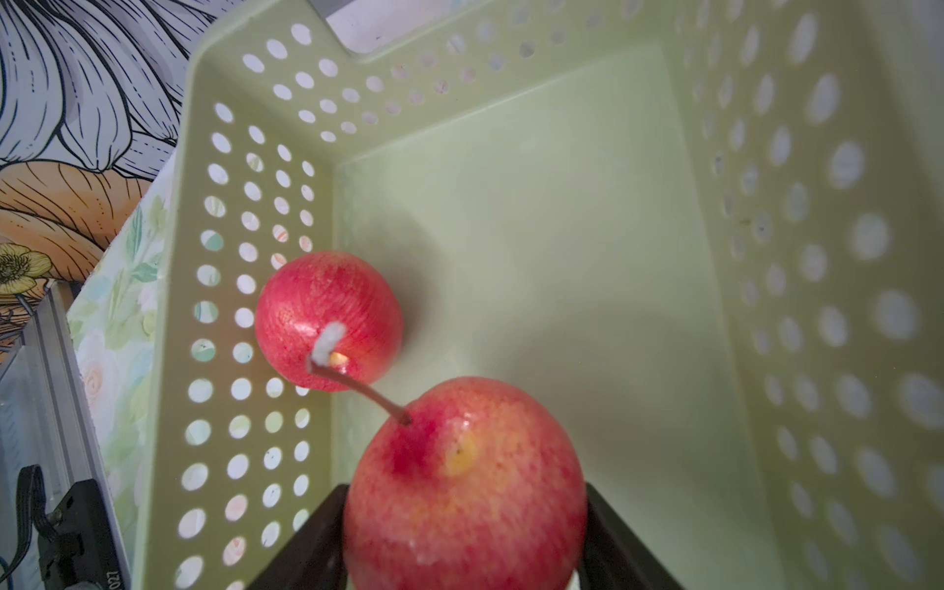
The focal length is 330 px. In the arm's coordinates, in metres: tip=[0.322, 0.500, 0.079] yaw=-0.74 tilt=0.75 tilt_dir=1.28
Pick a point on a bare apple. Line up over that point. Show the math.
Bare apple: at (464, 490)
Where the gripper would land: (465, 497)
Gap right in the image ≈ 0.010 m
Gap up in the image ≈ 0.009 m
Image right, in the arm's axes = (cos(yaw), sin(yaw)) = (cos(-0.74), sin(-0.74)) = (0.738, -0.674)
Image up, in the arm's axes = (-sin(yaw), cos(yaw)) = (0.674, 0.738)
Move = gap right × image right + gap up × image up = 0.010 × (0.738, -0.674) + 0.009 × (0.674, 0.738) = (0.013, 0.000) m
Target = tip + move = (0.322, 0.500) + (0.013, 0.000) = (0.335, 0.500) m
Length of the move = √(0.013² + 0.000²) = 0.013 m
Lined up before the move (within 0.02 m)? 0.013 < 0.02, so yes
